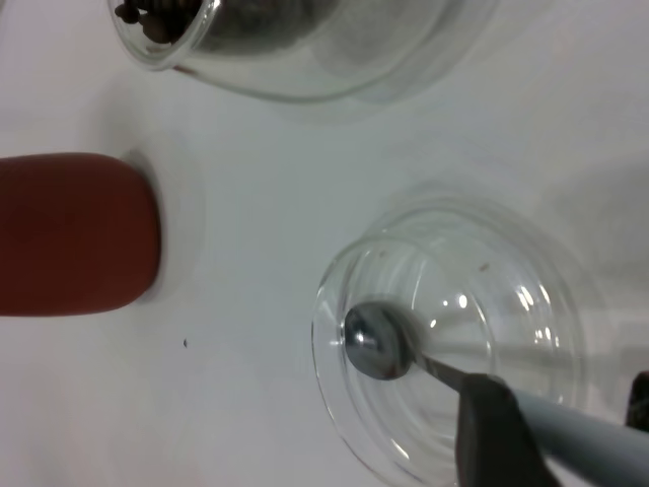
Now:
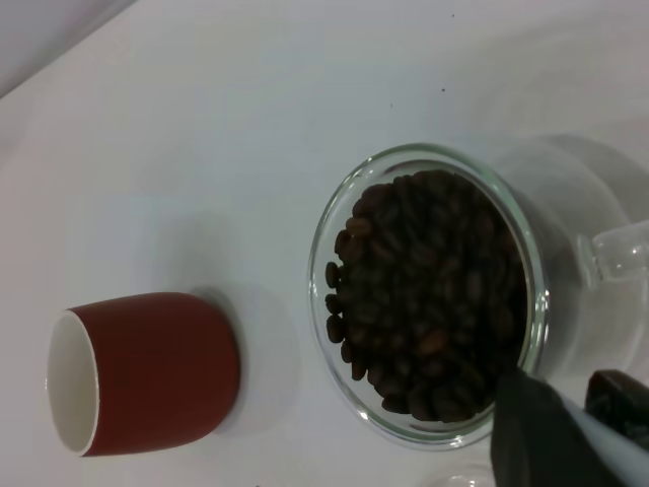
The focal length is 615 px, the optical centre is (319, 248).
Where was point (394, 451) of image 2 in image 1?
[290, 247]
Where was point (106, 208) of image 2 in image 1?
[53, 114]
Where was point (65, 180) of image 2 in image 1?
[23, 104]
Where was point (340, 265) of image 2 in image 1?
out of view
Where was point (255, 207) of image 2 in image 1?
hidden
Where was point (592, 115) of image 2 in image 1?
out of view
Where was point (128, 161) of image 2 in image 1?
[63, 57]
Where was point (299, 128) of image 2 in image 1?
out of view
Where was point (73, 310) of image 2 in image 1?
out of view
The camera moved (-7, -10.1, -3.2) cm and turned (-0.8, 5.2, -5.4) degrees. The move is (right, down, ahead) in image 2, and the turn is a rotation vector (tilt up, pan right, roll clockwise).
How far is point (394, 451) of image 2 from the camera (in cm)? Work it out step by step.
Same point in image 1: (290, 247)
Lens distortion: small
Corrected for the turn = (290, 247) rotated by (0.8, -5.2, 5.4) degrees = (234, 233)
Shift in y = 233 − 451 = -218 px
Pixels from centre = 233 − 248 = -15 px
Depth = (focal length × move down − pixels from centre × move ahead) / shift = (615 × (-10.1) − (-15) × (-3.2)) / (-218) = (-6211.5 − 48) / (-218) = -6259.5 / (-218) = 28.7 cm
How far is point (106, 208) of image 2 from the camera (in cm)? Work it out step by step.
Same point in image 1: (53, 114)
Lens distortion: small
Corrected for the turn = (53, 114) rotated by (0.8, -5.2, 5.4) degrees = (-2, 70)
Shift in y = 70 − 208 = -138 px
Pixels from centre = 70 − 248 = -178 px
Depth = (focal length × move down − pixels from centre × move ahead) / shift = (615 × (-10.1) − (-178) × (-3.2)) / (-138) = (-6211.5 − 569.6) / (-138) = -6781.1 / (-138) = 49.1 cm
